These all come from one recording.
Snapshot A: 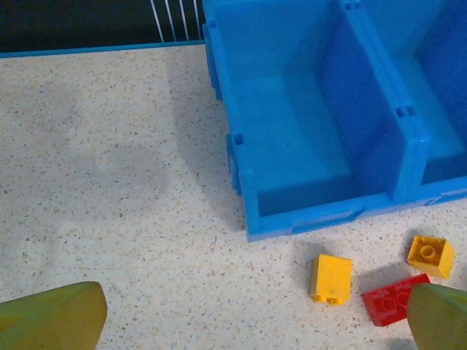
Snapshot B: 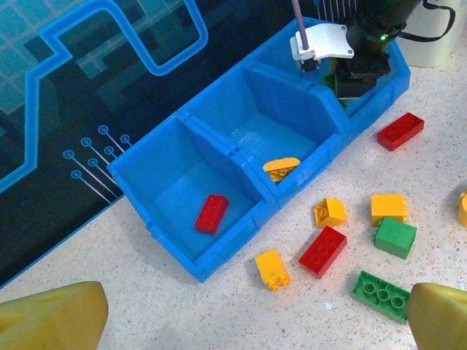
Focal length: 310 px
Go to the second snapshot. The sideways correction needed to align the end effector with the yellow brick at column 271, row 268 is 21 mm to the right.
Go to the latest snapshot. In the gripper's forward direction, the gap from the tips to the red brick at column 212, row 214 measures 345 mm.
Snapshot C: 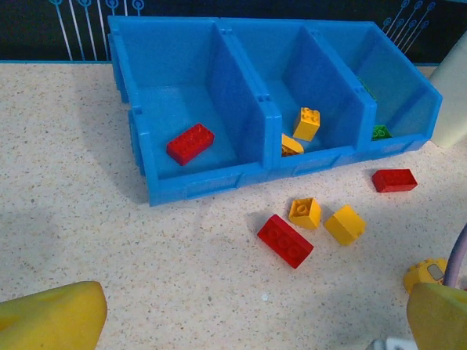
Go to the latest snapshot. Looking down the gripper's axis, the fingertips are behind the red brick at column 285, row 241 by 234 mm.
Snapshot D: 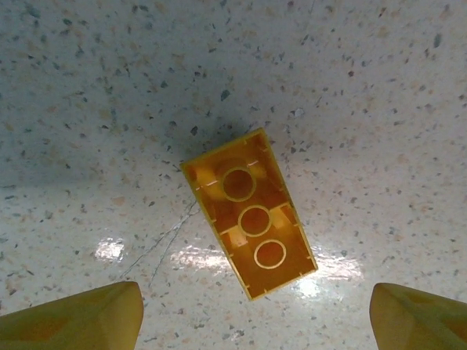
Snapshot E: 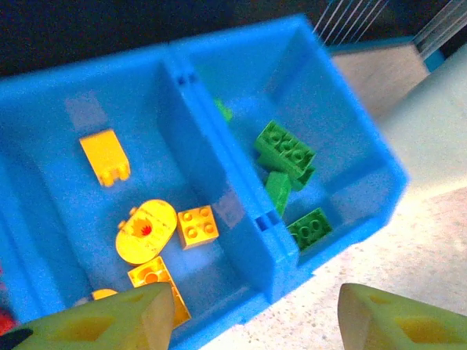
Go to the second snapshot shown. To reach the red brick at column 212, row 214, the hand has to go left.
